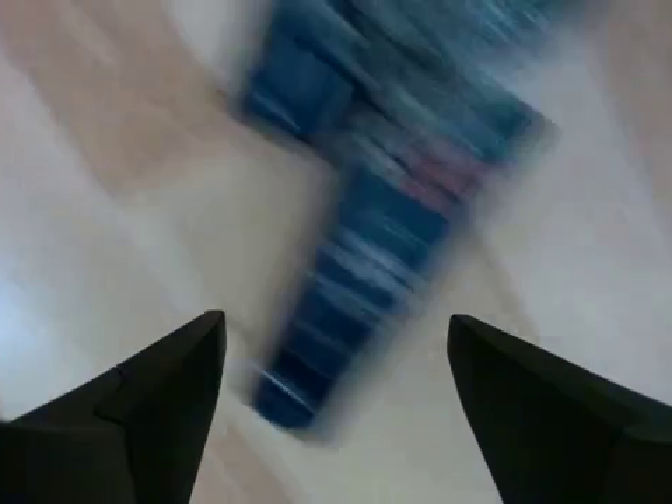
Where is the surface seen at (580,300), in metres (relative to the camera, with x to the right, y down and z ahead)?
(0.070, 0.014, 0.137)

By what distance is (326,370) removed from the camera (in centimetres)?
12.1

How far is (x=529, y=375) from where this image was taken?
0.08 meters

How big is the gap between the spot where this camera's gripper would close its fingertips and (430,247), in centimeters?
3.2

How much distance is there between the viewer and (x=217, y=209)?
5.12 inches

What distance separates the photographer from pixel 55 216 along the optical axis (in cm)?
13.0

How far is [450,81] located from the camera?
0.11 metres

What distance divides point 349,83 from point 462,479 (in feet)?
0.42

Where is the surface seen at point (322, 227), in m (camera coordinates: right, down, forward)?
(-0.004, -0.007, 0.131)

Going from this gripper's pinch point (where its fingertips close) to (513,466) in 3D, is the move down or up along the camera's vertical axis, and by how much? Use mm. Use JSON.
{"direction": "down", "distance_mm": 19}

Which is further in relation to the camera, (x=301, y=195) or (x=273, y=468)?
(x=273, y=468)

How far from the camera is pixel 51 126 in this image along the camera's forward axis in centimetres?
12.4

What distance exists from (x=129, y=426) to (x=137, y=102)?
9.8 cm

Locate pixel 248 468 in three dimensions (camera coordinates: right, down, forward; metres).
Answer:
(-0.030, 0.073, 0.150)

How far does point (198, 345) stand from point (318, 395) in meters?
0.05

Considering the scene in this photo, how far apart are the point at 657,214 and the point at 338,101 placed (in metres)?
0.09

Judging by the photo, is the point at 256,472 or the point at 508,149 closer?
the point at 508,149

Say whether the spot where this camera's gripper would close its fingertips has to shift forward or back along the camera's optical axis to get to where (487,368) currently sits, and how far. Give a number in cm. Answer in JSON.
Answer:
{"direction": "back", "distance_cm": 2.0}

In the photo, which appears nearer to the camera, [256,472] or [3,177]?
[3,177]

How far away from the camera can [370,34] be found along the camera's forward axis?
0.11 m

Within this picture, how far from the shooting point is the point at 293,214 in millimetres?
130

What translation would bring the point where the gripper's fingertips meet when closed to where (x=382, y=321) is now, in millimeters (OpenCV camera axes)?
(11, -1, 10)

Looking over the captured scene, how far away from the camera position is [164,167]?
127 mm

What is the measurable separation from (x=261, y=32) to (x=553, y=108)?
8.0 centimetres
